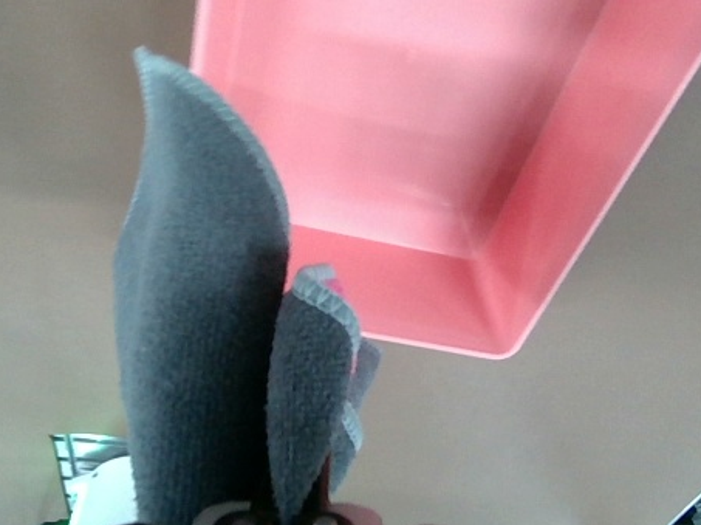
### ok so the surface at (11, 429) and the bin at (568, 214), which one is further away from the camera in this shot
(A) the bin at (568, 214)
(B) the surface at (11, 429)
B

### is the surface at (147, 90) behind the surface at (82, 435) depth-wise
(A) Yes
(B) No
B

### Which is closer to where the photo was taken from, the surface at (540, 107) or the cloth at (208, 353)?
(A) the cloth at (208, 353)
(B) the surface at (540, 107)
A

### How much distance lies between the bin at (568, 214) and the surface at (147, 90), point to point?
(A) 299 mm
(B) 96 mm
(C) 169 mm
A

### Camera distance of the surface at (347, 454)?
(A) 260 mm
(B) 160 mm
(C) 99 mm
B

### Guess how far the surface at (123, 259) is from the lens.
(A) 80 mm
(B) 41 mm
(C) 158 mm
C

